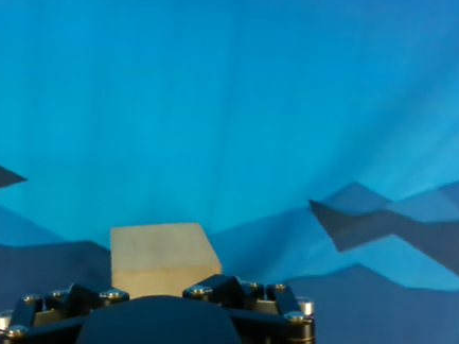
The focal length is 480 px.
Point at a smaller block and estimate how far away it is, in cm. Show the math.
Pixel: (164, 258)
Edge pixels: (112, 262), (217, 257)
Size in pixels = √((217 - 112)² + (262 - 257)²) = 105 px
Actual size ≈ 5.0 cm
Depth = focal length · actual size / size in pixels = 480 · 5.0 / 105 = 22.9 cm
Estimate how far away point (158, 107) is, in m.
0.292
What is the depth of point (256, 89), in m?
0.297
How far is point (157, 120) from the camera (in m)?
0.294
